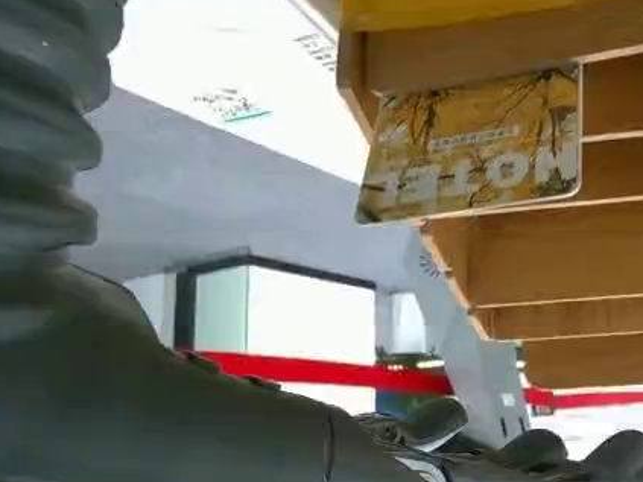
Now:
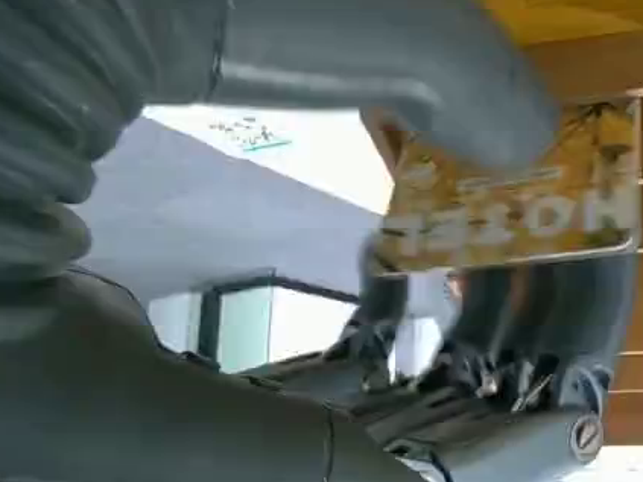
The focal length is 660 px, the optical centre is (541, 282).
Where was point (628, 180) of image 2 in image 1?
[573, 137]
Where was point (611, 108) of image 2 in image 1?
[559, 74]
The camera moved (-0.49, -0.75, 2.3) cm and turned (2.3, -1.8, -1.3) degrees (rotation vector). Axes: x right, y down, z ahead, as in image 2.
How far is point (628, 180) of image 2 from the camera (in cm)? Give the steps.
Match in image 1: (573, 137)
Lens distortion: small
Without the rotation = (573, 137) rotated by (-2.3, 1.8, 1.3) degrees = (596, 165)
Parallax in x = 596 - 628 = -32 px
Pixels from centre = 596 - 541 = 55 px
Depth = (focal length · move right - pixels from centre · move ahead) / parallax = (660 · (-0.49) - 55 · 2.3) / (-32) = (-323.4 - 126.5) / (-32) = -449.9 / (-32) = 14.1 cm
